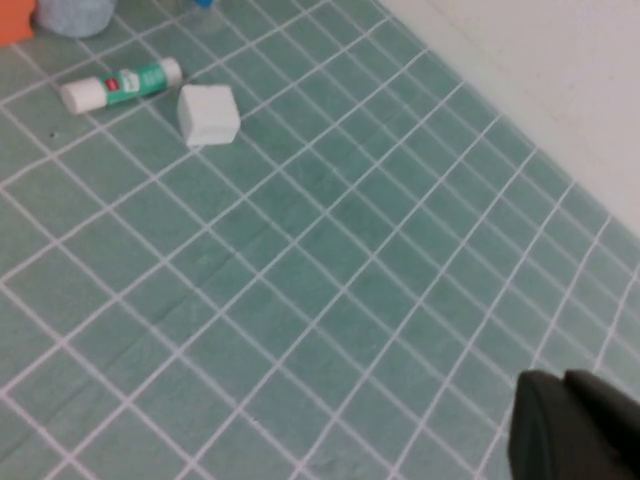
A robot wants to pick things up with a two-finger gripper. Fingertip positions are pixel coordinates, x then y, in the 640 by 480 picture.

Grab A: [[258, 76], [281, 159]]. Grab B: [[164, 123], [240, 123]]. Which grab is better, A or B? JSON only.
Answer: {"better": "B", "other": "misses"}

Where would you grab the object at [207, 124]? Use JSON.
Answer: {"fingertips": [[197, 80], [214, 169]]}

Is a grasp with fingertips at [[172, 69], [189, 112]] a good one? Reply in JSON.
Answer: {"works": false, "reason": "blocked"}

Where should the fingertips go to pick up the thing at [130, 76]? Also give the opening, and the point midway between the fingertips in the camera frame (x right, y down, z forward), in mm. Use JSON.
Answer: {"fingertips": [[110, 71], [139, 113]], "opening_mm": 38, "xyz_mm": [-130, -109, 423]}

